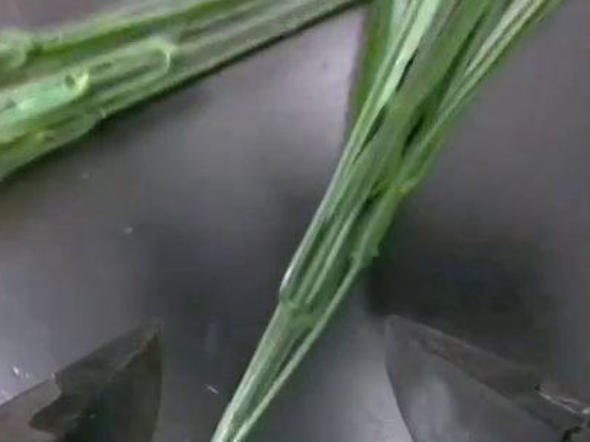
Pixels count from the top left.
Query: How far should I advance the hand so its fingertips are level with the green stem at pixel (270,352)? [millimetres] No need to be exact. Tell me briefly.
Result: 14 mm.
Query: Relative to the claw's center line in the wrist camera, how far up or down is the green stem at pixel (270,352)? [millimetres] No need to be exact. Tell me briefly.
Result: Estimate: 13 mm down.
